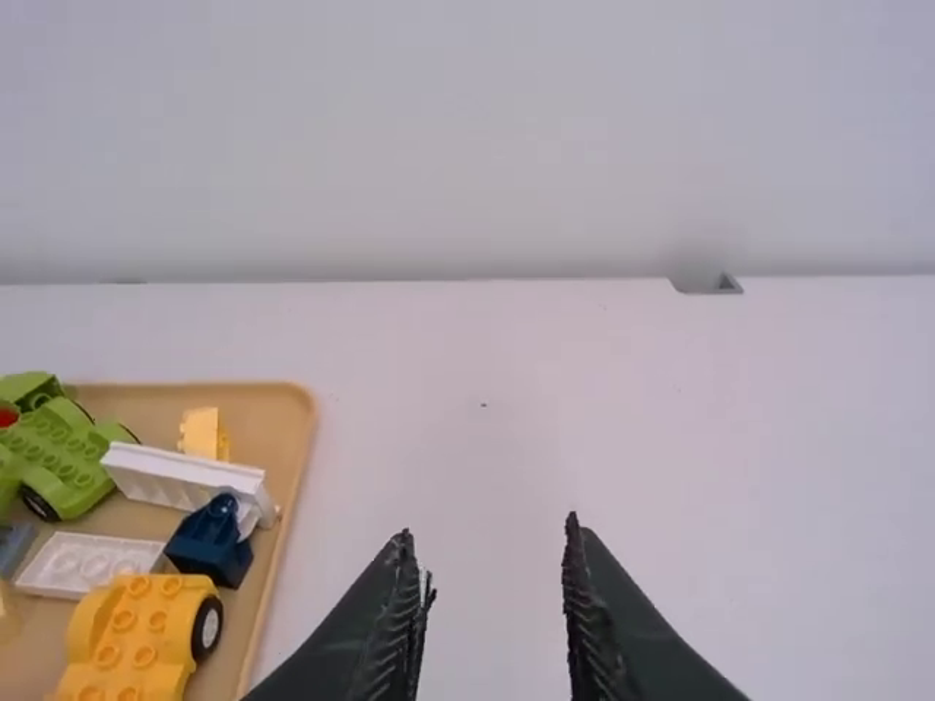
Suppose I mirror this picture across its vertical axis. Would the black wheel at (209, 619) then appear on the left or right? Right.
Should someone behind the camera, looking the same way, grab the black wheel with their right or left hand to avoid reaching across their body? Left.
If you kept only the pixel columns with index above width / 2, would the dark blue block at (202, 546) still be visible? No.
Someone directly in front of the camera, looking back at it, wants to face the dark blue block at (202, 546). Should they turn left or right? Right.
